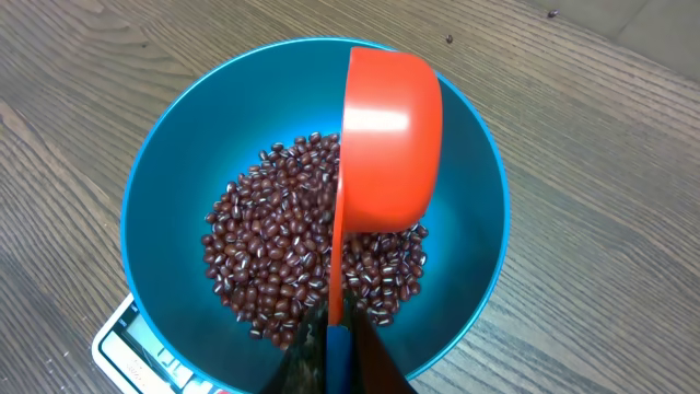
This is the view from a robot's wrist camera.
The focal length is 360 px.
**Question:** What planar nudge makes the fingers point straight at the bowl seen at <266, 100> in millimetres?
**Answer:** Correction is 47 mm to the left and 36 mm up.

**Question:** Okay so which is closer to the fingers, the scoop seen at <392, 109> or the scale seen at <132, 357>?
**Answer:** The scoop — that one's closer.

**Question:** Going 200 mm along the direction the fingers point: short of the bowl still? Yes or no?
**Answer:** No.

